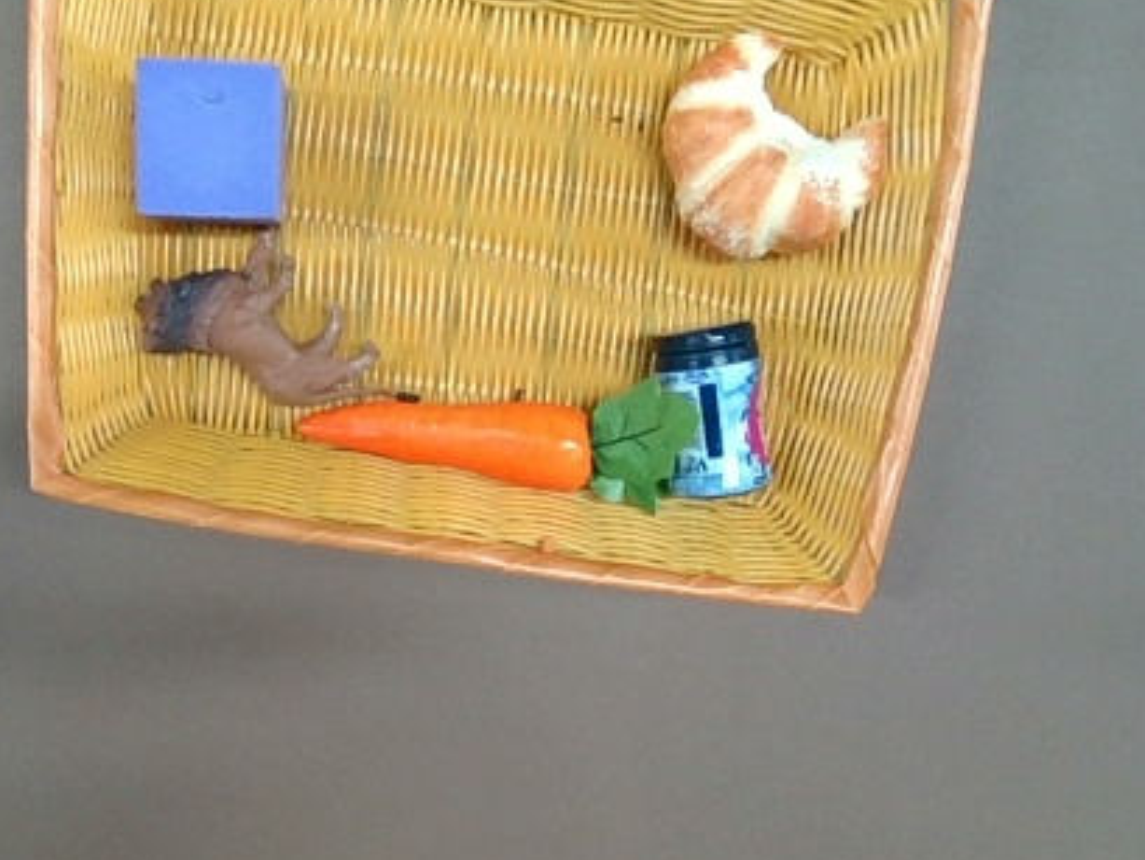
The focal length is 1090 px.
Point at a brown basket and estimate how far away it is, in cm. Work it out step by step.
Location: (482, 46)
Opposite edges: (29, 157), (946, 274)
Apparent size = √((946 − 29)² + (274 − 157)²) = 924 px
Real size ≈ 39.6 cm
Distance = focal length × real size / apparent size = 1090 × 39.6 / 924 = 46.7 cm
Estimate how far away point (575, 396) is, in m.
0.544
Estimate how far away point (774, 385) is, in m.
0.539
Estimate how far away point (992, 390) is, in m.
0.545
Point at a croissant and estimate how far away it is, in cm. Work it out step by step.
Location: (762, 186)
Opposite edges: (676, 95), (849, 220)
Apparent size = √((849 − 676)² + (220 − 95)²) = 213 px
Real size ≈ 9.5 cm
Distance = focal length × real size / apparent size = 1090 × 9.5 / 213 = 48.6 cm
